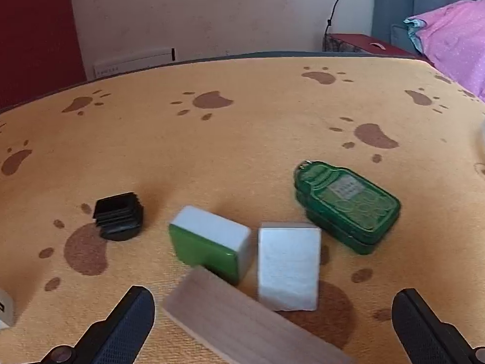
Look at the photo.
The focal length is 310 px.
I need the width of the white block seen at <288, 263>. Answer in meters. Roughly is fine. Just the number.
0.03
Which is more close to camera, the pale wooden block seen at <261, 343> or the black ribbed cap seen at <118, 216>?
pale wooden block
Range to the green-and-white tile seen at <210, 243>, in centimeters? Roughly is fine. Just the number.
14
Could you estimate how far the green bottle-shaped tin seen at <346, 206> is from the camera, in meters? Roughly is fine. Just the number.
0.18
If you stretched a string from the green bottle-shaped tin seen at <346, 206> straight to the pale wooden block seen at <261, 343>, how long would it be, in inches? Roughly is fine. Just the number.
4
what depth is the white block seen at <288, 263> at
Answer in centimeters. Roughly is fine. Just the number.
15
